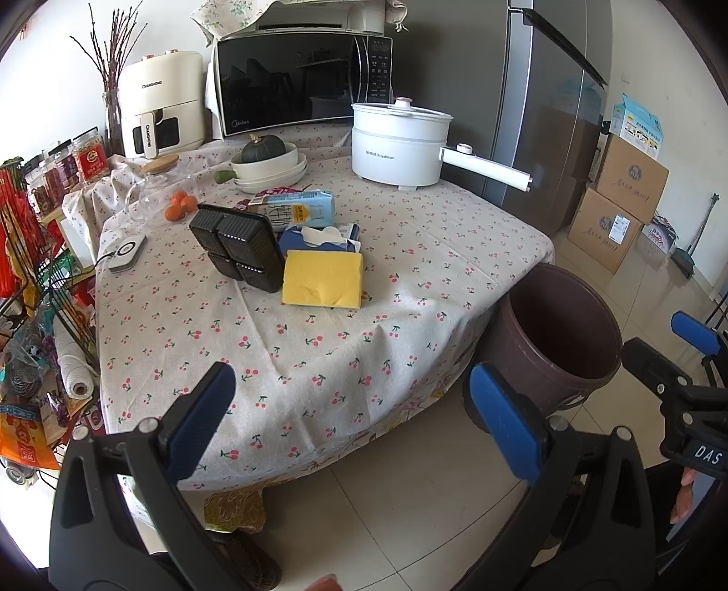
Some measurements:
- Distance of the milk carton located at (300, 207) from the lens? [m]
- 0.370m
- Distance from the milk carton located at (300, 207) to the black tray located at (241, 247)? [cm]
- 12.3cm
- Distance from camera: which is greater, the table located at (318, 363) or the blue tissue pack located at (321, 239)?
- the blue tissue pack
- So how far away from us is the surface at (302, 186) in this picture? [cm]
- 58.0cm
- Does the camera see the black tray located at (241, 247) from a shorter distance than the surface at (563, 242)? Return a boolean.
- true
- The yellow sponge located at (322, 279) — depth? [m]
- 0.307m
